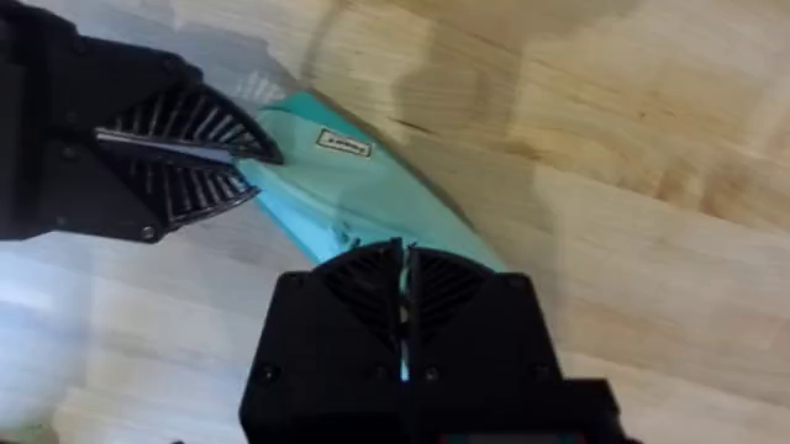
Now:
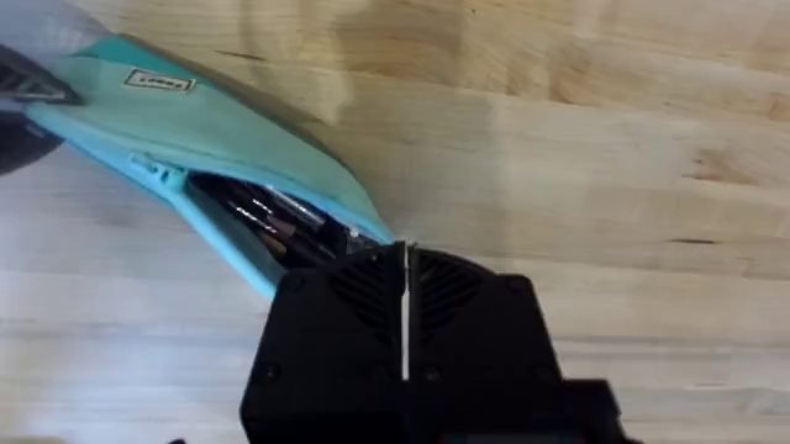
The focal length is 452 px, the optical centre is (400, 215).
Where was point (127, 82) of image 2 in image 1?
[318, 141]
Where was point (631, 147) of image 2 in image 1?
[775, 271]
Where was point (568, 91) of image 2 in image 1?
[721, 206]
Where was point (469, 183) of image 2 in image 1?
[599, 279]
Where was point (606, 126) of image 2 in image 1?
[753, 246]
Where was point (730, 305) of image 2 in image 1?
out of view
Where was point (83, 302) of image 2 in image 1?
[192, 330]
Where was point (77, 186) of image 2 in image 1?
[222, 220]
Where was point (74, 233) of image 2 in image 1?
[205, 263]
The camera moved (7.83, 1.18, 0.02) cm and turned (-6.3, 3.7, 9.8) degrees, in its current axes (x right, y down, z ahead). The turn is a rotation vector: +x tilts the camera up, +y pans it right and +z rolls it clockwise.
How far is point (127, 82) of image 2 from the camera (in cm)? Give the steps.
Match in image 1: (318, 141)
Lens distortion: small
Corrected for the turn = (318, 141) rotated by (6.3, -3.7, -9.8) degrees = (269, 106)
Disparity in x = 269 - 127 = 142 px
Pixels from centre = 269 - 400 = -131 px
Depth = (focal length * move right - pixels from centre * move ahead) / disparity = (452 * 7.83 - (-131) * 0.02) / 142 = (3539.16 - (-2.62)) / 142 = 3541.78 / 142 = 24.9 cm
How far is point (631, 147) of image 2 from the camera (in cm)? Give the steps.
Match in image 1: (775, 271)
Lens distortion: small
Corrected for the turn = (775, 271) rotated by (6.3, -3.7, -9.8) degrees = (728, 161)
Disparity in x = 728 - 631 = 97 px
Pixels from centre = 728 - 400 = 328 px
Depth = (focal length * move right - pixels from centre * move ahead) / disparity = (452 * 7.83 - 328 * 0.02) / 97 = (3539.16 - 6.56) / 97 = 3532.6 / 97 = 36.4 cm
